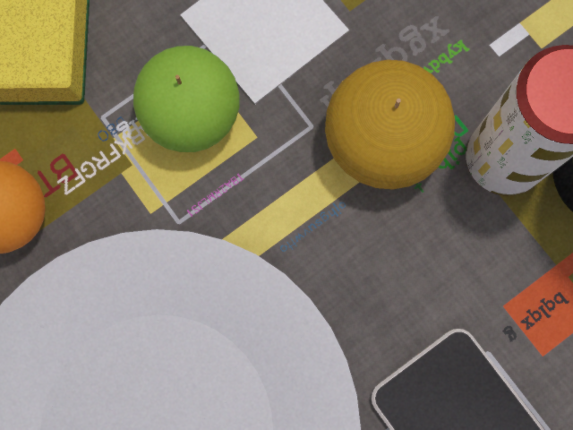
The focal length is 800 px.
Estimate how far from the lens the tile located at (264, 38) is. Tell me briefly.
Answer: Somewhere near 553 mm.
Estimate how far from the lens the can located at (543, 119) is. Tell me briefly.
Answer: Somewhere near 403 mm.
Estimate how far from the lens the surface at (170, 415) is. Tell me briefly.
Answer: Somewhere near 505 mm.
